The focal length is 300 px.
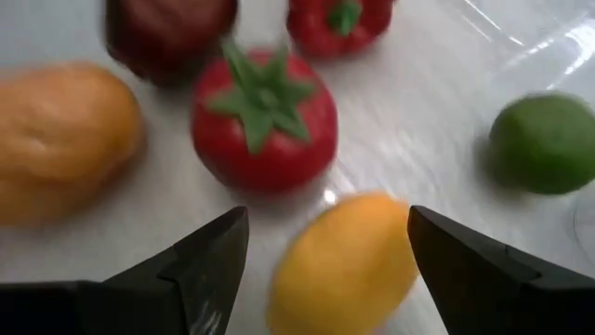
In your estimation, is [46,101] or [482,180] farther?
[482,180]

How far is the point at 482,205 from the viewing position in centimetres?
16.2

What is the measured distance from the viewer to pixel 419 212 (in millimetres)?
99

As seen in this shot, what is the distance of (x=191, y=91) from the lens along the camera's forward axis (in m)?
0.19

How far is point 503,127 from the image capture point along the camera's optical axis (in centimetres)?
15.4

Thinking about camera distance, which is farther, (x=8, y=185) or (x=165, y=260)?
(x=8, y=185)

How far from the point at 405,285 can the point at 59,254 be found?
16.7cm

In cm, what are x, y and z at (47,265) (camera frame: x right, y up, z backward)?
(-12.7, -4.8, -15.0)

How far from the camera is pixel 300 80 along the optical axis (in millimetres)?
121

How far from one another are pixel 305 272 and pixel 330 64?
5.41 inches

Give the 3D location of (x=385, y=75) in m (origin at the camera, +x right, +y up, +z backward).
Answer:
(0.054, 0.060, -0.191)

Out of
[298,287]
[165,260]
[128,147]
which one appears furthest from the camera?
[128,147]

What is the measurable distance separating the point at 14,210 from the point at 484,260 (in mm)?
175

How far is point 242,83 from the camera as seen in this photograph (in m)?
0.11

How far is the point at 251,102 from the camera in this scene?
0.11 m

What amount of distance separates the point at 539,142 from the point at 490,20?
114mm

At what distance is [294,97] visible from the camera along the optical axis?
0.381 ft
